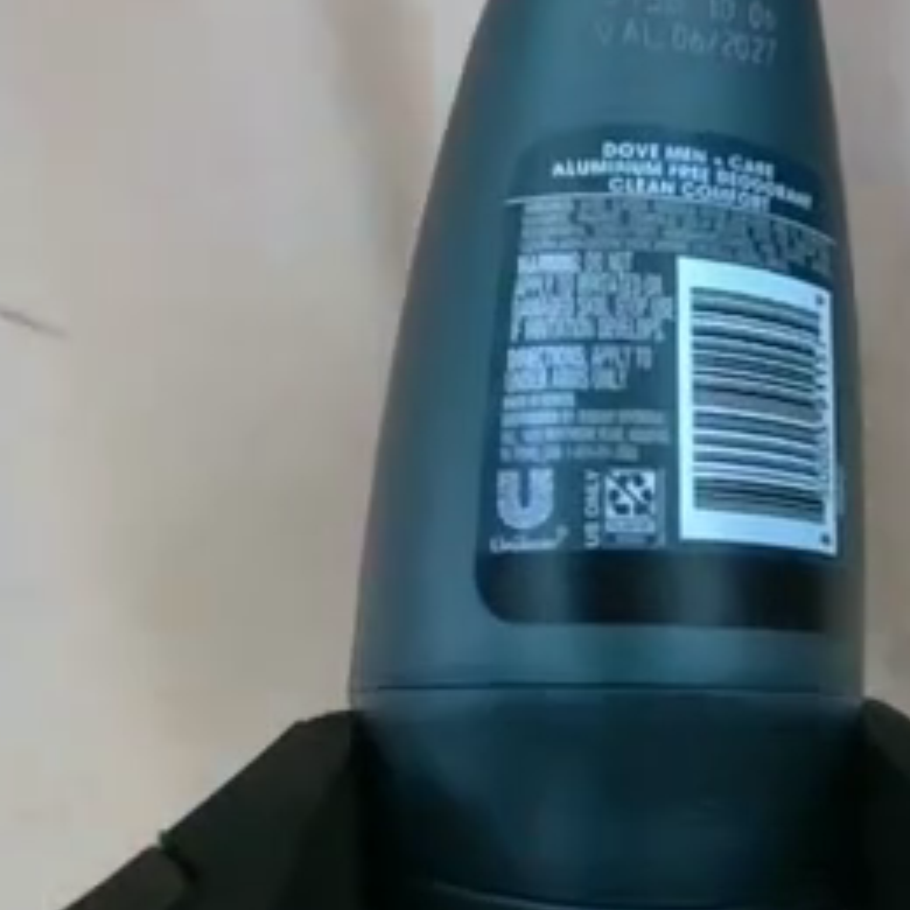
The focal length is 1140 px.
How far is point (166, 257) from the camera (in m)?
0.156
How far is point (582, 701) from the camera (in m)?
0.085
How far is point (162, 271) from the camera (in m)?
0.157
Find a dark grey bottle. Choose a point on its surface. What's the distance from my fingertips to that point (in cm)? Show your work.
Where the fingertips would meet: at (604, 745), depth ~ 11.0 cm
Dark grey bottle: at (610, 603), depth ~ 8.5 cm
Forward = object depth - fingertip depth = 8.5 - 11.0 = -2.5 cm
Right of the fingertips ~ -0.2 cm
Down from the fingertips ~ -1.5 cm
Total distance = sqrt(forward**2 + right**2 + down**2) = sqrt((-2.5)**2 + (-0.2)**2 + (-1.5)**2) = 2.9 cm
